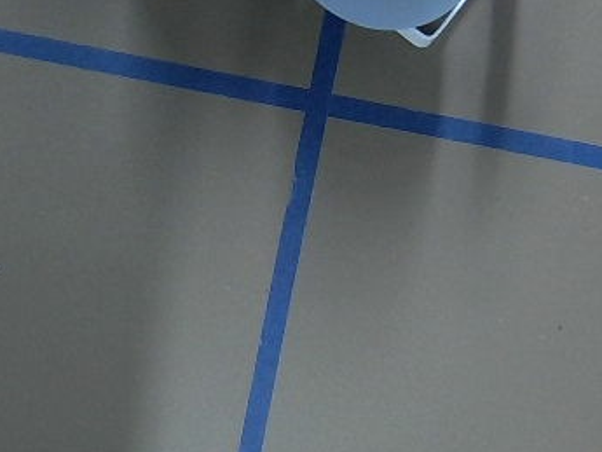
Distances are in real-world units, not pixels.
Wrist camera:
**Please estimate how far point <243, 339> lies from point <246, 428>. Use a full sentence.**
The straight-line distance between point <243, 339> and point <246, 428> is 0.040 metres.

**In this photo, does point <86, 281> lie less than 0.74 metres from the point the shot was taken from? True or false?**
true

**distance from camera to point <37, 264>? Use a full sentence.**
Looking through the camera, point <37, 264> is about 0.353 metres away.

